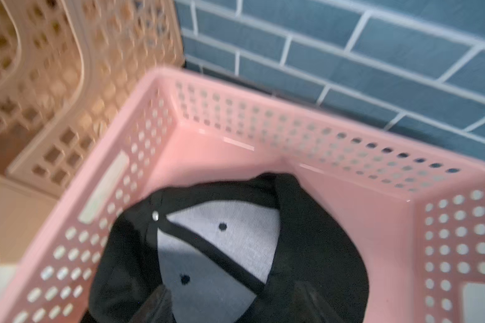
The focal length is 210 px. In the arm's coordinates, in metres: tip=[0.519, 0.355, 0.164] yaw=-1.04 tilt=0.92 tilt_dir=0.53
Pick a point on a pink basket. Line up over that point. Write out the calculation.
Pink basket: at (281, 130)
Spot straight below the gripper: (228, 286)
Error right in the picture ≈ 0.063 m
Error up in the picture ≈ 0.155 m
Picture right, in the arm's axes = (cos(yaw), sin(yaw)) = (cos(-1.04), sin(-1.04)) = (0.506, -0.862)
Picture up, in the arm's axes = (-sin(yaw), cos(yaw)) = (0.862, 0.506)
Move = error right * picture right + error up * picture up = 0.063 * (0.506, -0.862) + 0.155 * (0.862, 0.506) = (0.165, 0.024) m
Target = tip + move = (0.519, 0.355) + (0.165, 0.024) = (0.684, 0.379) m
Length of the move = sqrt(0.165^2 + 0.024^2) = 0.167 m
Already lined up (within 0.02 m)? 0.167 >= 0.02, so no
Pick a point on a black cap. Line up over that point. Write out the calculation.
Black cap: at (313, 237)
Spot straight below the gripper: (228, 286)
Error right in the picture ≈ 0.088 m
Error up in the picture ≈ 0.043 m
Picture right, in the arm's axes = (cos(yaw), sin(yaw)) = (cos(-1.04), sin(-1.04)) = (0.506, -0.862)
Picture up, in the arm's axes = (-sin(yaw), cos(yaw)) = (0.862, 0.506)
Move = error right * picture right + error up * picture up = 0.088 * (0.506, -0.862) + 0.043 * (0.862, 0.506) = (0.082, -0.054) m
Target = tip + move = (0.519, 0.355) + (0.082, -0.054) = (0.601, 0.301) m
Length of the move = sqrt(0.082^2 + (-0.054)^2) = 0.098 m
Already lined up (within 0.02 m)? 0.098 >= 0.02, so no
